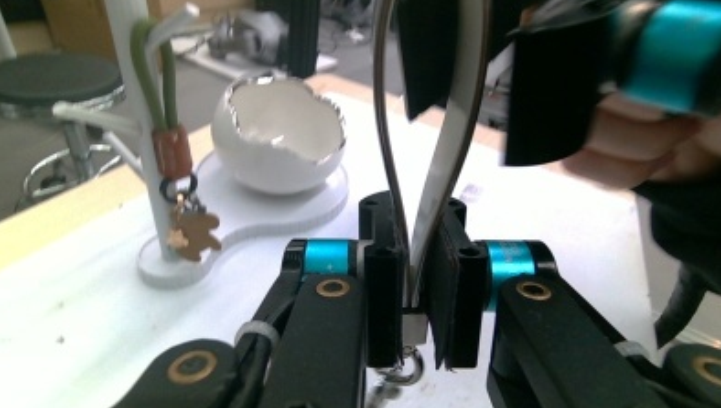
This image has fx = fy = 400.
Operator: So which is further, the jagged white eggshell-like bowl near [279, 132] or the brown bear charm near [191, 229]?
Robot: The jagged white eggshell-like bowl lies farther out.
Operator: Quick one: depth of the white stand near [178, 268] (meters)?
Robot: Around 0.33 meters.
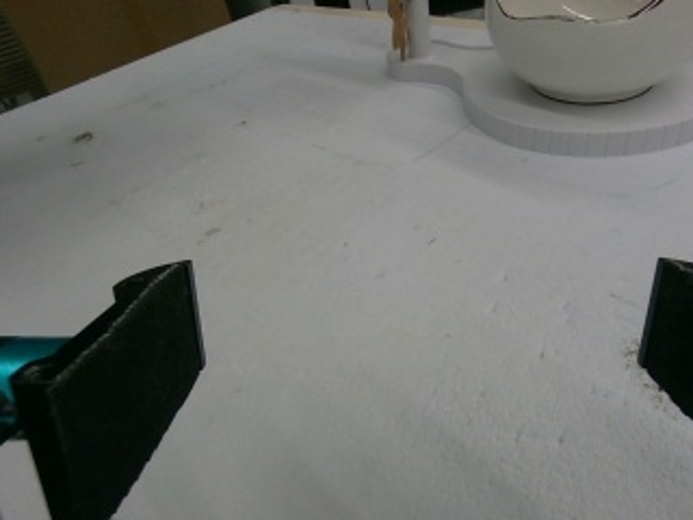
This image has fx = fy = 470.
Operator: So which is further, the surface at [635, 369] or the bowl near [605, 44]?
Robot: The bowl near [605, 44] lies farther out.
Operator: Quick one: depth of the surface at [105, 326] (meters)?
Robot: Around 0.07 meters.
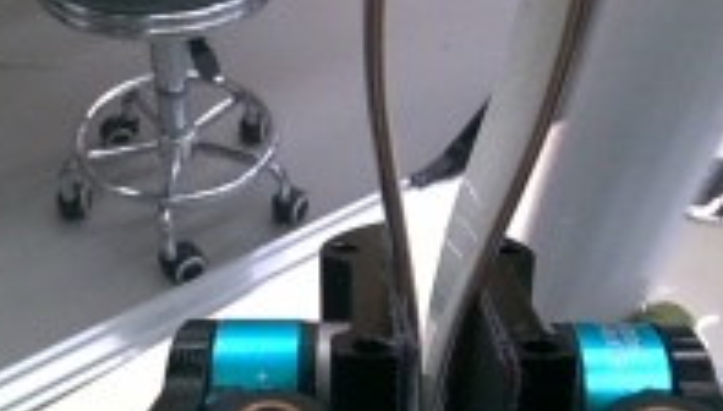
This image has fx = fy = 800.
Operator: So which is further, the surface at [629, 365] or the surface at [346, 64]?
Robot: The surface at [346, 64] lies farther out.
Operator: Quick one: depth of the surface at [12, 5] (meters)?
Robot: Around 1.74 meters.
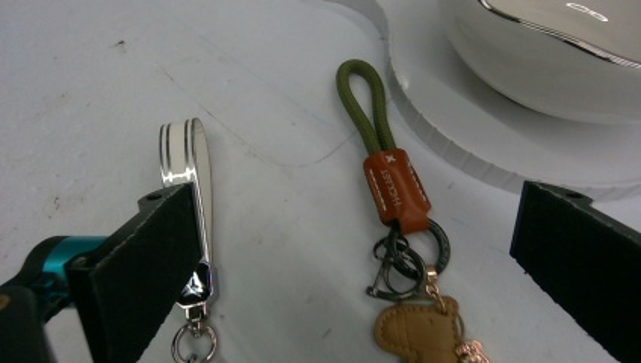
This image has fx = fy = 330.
Operator: Quick one: depth of the surface at [475, 316] (meters)?
Robot: Around 0.13 meters.
